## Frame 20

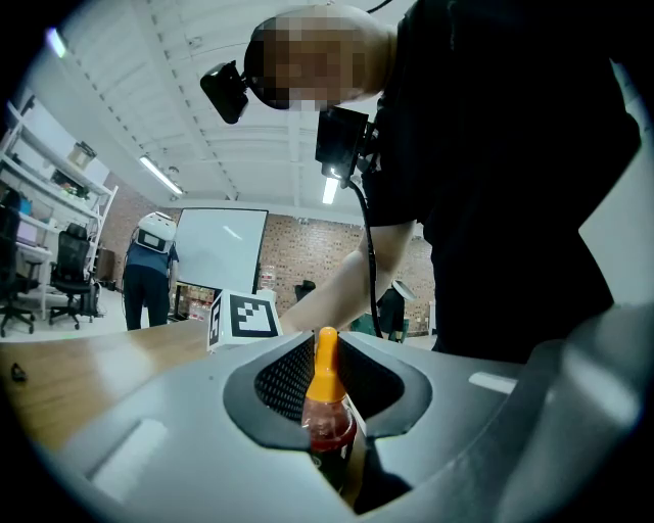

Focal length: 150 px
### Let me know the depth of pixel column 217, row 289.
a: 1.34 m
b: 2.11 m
a

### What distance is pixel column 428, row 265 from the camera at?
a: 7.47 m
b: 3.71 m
b

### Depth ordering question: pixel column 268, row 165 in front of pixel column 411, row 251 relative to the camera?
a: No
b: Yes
b

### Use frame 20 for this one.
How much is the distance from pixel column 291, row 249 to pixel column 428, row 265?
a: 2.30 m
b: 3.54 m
b

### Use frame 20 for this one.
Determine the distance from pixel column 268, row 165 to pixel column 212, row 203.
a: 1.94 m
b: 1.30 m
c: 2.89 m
a

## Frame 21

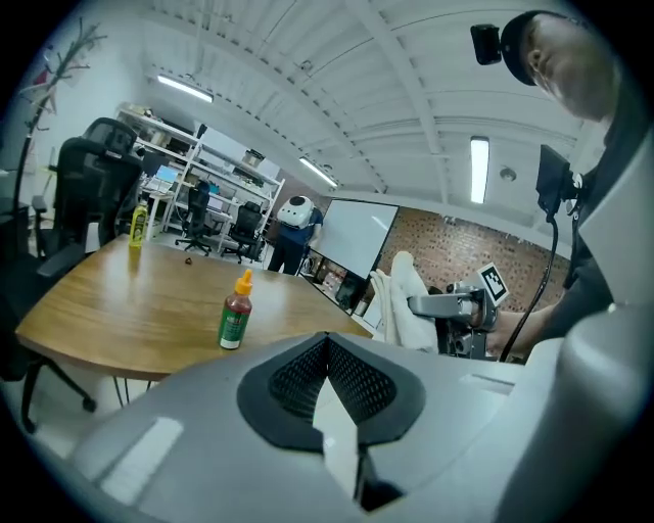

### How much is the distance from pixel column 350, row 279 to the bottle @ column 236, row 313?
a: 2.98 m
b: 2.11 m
a

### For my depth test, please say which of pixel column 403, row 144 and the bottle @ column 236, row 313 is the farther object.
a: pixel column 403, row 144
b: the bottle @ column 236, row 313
a

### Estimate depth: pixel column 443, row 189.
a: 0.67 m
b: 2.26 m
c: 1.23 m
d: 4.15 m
b

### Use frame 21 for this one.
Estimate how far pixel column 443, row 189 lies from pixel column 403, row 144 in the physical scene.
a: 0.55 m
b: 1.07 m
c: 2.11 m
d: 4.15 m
b

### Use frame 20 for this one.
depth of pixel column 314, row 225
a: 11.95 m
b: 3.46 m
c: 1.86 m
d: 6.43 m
b

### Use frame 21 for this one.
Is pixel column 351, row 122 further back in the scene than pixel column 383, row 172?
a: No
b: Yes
a

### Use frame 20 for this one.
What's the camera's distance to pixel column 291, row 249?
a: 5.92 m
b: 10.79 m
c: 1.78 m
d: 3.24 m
d

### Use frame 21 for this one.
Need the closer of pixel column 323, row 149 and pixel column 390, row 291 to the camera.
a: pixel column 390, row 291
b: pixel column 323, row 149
a

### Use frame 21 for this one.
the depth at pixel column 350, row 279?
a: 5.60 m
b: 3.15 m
b

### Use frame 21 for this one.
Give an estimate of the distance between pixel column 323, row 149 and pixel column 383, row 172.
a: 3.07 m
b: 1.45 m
b

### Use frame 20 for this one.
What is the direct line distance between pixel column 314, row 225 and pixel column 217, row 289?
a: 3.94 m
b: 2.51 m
b

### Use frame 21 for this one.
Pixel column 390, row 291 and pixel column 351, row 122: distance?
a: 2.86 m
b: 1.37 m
a

